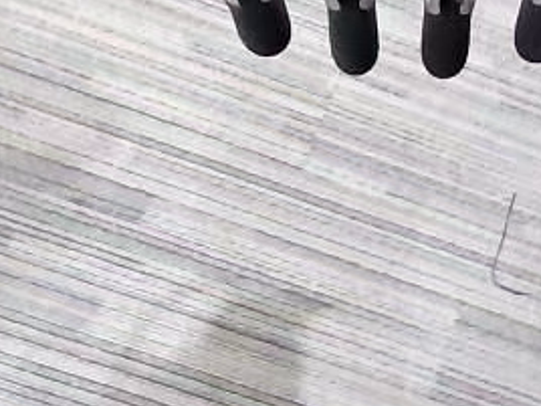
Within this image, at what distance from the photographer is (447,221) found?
59.6cm

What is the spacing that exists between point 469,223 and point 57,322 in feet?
1.26

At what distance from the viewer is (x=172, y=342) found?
573 millimetres

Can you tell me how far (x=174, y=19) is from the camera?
0.69 meters

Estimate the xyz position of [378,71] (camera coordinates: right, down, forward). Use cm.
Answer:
(11.7, -14.4, 66.0)

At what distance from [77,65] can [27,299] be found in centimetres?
23.3

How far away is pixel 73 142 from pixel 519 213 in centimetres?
44.1

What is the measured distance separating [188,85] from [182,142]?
6.3cm

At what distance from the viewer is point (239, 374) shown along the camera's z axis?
0.56 m

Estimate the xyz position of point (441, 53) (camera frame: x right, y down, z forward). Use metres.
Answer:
(0.052, -0.046, 0.182)

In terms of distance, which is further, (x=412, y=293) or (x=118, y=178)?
(x=118, y=178)

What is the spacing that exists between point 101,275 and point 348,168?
245 mm

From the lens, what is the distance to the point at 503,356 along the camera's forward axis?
0.54 meters

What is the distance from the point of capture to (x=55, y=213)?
2.032ft

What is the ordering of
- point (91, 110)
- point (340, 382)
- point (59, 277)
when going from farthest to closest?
point (91, 110)
point (59, 277)
point (340, 382)

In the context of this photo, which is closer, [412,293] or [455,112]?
[412,293]

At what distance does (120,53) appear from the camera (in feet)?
2.21

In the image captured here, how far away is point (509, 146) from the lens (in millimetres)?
620

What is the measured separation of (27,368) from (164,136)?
23.5 cm

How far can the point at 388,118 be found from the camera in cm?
64.0

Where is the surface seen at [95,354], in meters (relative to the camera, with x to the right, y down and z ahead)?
(-0.142, 0.129, 0.574)

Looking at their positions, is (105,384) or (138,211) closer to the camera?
(105,384)

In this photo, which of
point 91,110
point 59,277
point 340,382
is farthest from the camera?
point 91,110
